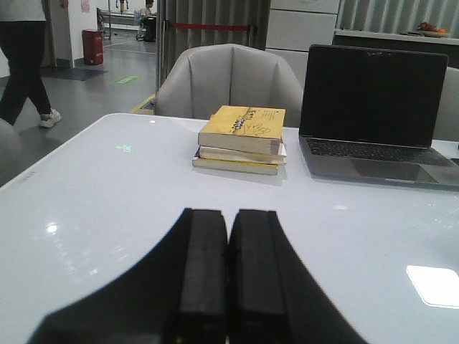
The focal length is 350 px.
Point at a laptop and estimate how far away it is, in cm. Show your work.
Pixel: (371, 99)
Opposite edges: (302, 109), (436, 120)
Apparent span = √((436 − 302)² + (120 − 109)²) = 134 px
Physical span ≈ 29.8 cm
Depth = focal length × physical span / apparent span = 350 × 29.8 / 134 = 77.8 cm
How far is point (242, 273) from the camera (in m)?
0.083
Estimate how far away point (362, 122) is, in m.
0.800
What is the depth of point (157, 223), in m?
0.458
